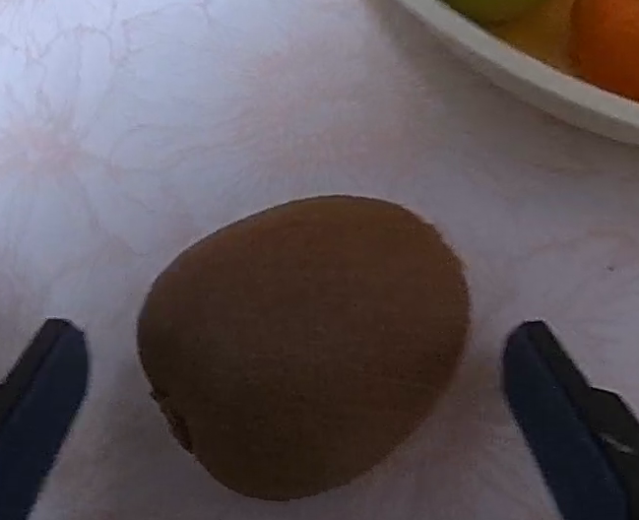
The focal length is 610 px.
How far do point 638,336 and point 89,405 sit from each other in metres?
0.129

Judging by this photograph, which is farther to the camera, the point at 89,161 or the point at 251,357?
the point at 89,161

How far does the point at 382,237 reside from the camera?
0.354ft

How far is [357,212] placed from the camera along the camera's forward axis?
0.367 ft

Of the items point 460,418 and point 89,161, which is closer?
point 460,418

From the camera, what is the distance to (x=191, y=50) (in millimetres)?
170

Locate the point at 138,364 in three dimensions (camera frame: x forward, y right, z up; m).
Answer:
(0.137, -0.042, -0.025)

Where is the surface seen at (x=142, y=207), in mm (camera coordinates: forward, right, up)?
(152, -46, 13)

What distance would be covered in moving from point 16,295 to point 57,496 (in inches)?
2.13

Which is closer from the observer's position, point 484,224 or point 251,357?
point 251,357

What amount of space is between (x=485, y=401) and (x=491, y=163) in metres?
0.059

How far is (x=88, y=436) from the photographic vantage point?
132 mm

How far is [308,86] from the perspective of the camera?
0.160m

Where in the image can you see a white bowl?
(633, 100)

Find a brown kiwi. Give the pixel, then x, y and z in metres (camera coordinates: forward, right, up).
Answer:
(305, 341), at (0.097, -0.002, -0.013)

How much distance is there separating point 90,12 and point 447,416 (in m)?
0.166

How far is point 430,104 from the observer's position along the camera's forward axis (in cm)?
15.4

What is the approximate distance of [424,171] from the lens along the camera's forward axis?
14.8 cm

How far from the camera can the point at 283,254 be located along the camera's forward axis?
0.344 ft
